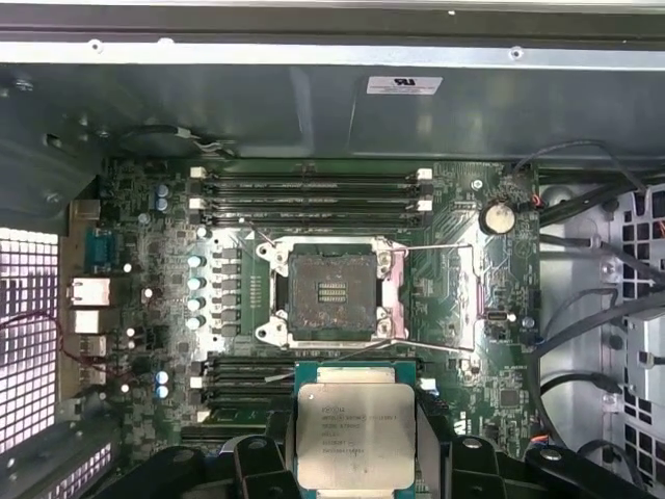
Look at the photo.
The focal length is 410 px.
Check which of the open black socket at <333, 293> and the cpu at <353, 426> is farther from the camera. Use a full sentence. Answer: Depth comparison of the open black socket at <333, 293> and the cpu at <353, 426>: the farther is the open black socket.
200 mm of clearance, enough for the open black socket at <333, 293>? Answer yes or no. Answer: Yes
